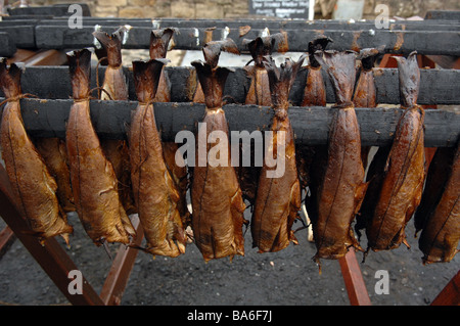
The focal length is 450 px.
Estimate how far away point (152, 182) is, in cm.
63.5
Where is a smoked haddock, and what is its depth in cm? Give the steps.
Location: (216, 176)
Edges: (210, 47), (218, 258)
Span in pixels = sqrt((218 - 210)^2 + (258 - 47)^2) = 211 px
Actual span ≈ 30.0 cm
Depth = focal length * actual span / span in pixels = 450 * 30.0 / 211 = 64.0 cm
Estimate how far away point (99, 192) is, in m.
0.643
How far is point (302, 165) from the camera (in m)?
0.723
